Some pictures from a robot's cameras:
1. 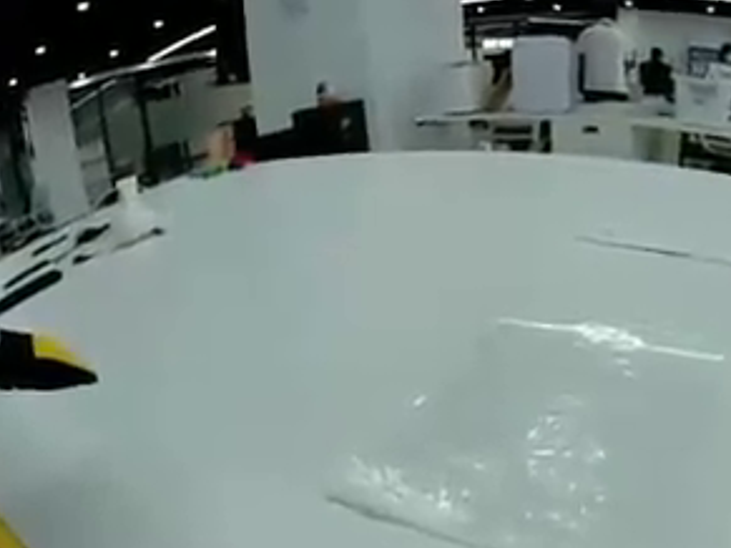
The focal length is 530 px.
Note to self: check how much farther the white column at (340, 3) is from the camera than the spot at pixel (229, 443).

228.4 cm.

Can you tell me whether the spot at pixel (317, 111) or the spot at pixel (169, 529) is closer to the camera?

The spot at pixel (169, 529).

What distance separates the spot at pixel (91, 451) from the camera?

32.3 cm.

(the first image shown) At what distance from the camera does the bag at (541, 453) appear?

25.0 cm.

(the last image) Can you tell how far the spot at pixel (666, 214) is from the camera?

64.0 cm.

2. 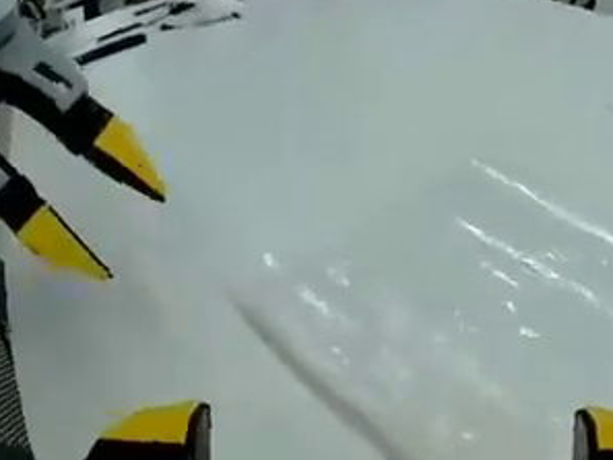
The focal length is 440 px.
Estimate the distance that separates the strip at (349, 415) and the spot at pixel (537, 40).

66.3 cm.

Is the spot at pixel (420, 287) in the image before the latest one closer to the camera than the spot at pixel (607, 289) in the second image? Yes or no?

No.

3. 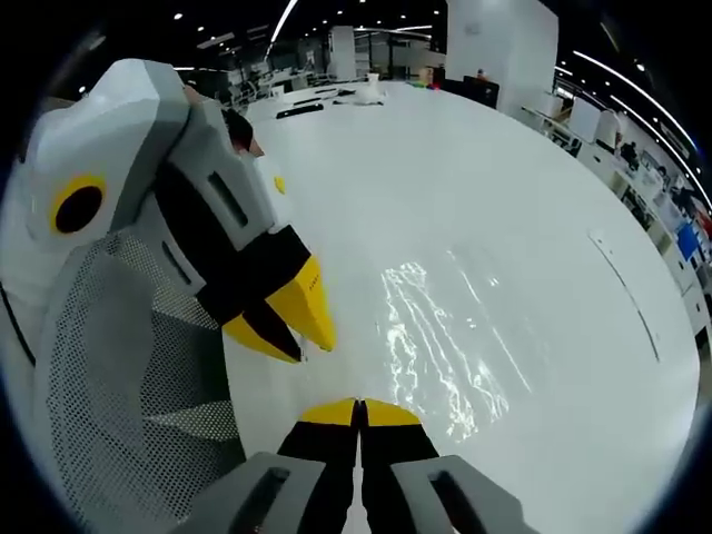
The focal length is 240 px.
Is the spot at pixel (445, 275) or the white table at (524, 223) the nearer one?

The spot at pixel (445, 275).

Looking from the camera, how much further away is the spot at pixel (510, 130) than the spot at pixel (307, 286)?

46.1 cm.

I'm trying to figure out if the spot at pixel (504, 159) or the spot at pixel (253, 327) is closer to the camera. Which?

The spot at pixel (253, 327).

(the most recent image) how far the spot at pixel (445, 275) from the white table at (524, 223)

18.3 cm.

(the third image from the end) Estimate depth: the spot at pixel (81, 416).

37.1 cm.

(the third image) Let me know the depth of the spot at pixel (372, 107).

61.5 cm.

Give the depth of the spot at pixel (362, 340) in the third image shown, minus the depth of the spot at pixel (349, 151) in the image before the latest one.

-16.2 cm.

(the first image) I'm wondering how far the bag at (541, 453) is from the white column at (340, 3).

281.6 cm.

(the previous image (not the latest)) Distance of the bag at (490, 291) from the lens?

22.4 cm.

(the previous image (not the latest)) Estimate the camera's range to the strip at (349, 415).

18.3 cm.

